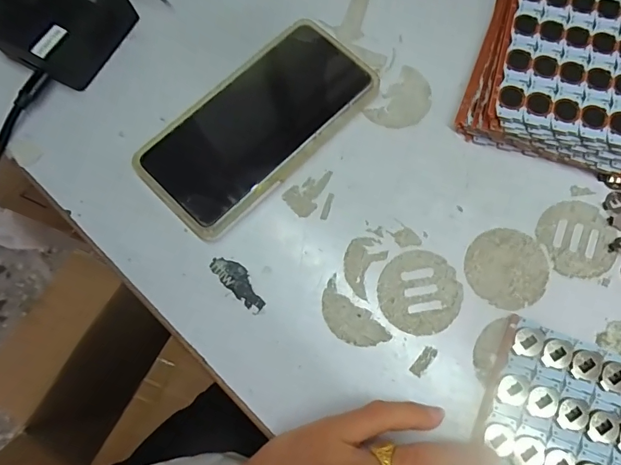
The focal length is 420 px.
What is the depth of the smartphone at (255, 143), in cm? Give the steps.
Opposite edges: (165, 204), (345, 46)
Real size parallel to the image plane ~ 17.0 cm
Apparent size = sqrt((345 - 165)**2 + (204 - 46)**2) = 240 px
Depth = focal length * real size / apparent size = 420 * 17.0 / 240 = 29.8 cm
